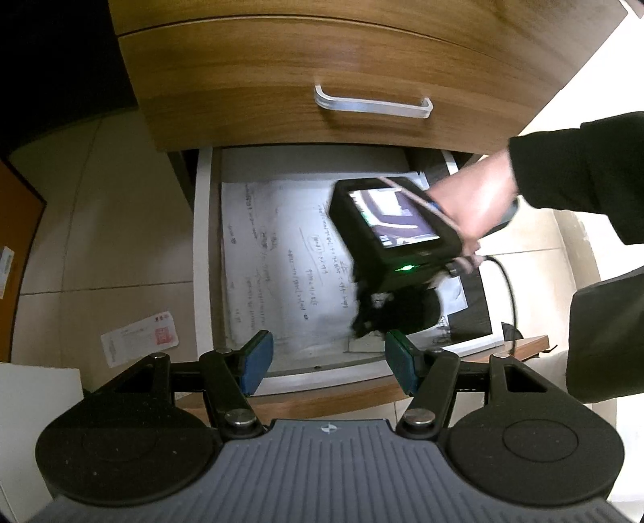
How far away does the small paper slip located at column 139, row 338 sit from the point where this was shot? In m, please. 0.424 meters
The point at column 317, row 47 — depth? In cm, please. 17.2 centimeters
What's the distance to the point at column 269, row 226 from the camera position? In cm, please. 40.0 centimeters
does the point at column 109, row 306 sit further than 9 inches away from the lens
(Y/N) Y
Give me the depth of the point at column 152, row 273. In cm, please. 46.3 centimeters
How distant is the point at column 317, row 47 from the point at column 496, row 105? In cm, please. 19.4 centimeters
